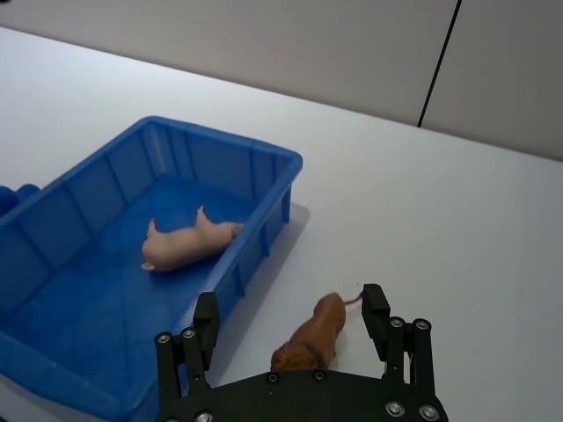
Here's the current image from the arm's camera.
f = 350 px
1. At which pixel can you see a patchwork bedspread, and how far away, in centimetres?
No patchwork bedspread in this image.
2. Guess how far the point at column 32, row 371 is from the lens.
18.0 cm.
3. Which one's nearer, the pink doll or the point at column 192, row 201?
The pink doll.
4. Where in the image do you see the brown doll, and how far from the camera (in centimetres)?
column 310, row 336, 21.2 cm
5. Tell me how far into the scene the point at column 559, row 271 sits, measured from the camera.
31.8 cm.
